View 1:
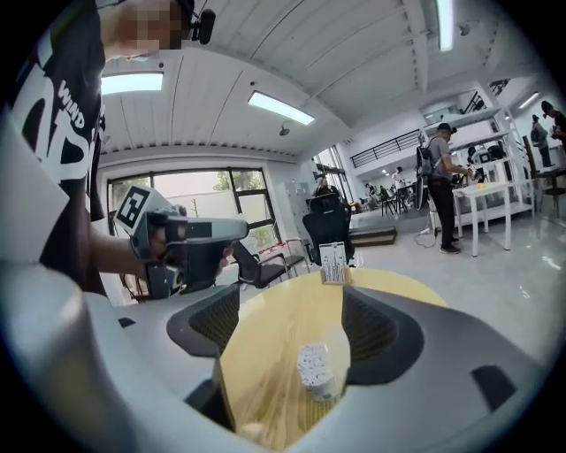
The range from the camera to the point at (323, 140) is 326 cm.
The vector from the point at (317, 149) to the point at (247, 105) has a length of 236 cm.
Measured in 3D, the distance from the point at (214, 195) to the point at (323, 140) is 318 cm.
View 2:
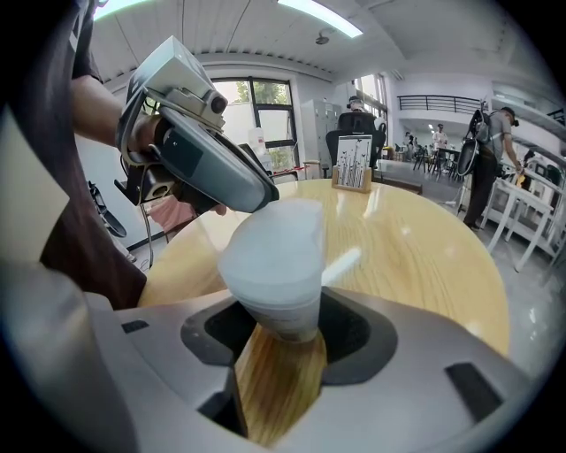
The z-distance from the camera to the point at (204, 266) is 16 cm.
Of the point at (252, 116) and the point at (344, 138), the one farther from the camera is the point at (252, 116).
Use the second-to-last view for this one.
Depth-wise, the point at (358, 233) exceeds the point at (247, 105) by 128 cm.
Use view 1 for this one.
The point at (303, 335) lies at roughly 26 cm from the camera.
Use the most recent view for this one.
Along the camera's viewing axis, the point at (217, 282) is 14 cm out.
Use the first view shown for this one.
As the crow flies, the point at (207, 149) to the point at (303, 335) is 323 cm.
